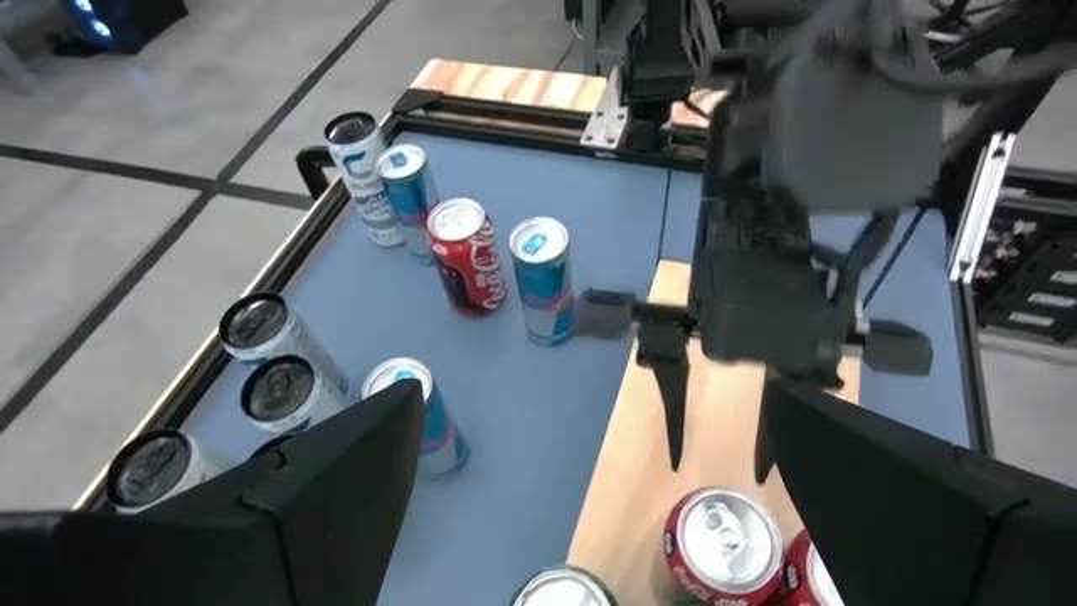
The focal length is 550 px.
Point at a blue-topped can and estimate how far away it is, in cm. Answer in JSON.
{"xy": [541, 234], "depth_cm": 48.4}
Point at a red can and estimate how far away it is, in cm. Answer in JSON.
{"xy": [458, 224], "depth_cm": 52.0}
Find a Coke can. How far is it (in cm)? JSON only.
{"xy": [724, 536], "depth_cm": 28.8}
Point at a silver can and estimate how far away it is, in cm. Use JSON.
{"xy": [162, 463], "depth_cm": 36.0}
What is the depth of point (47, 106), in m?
2.461
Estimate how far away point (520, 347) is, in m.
0.573
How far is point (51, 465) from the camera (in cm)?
140.1
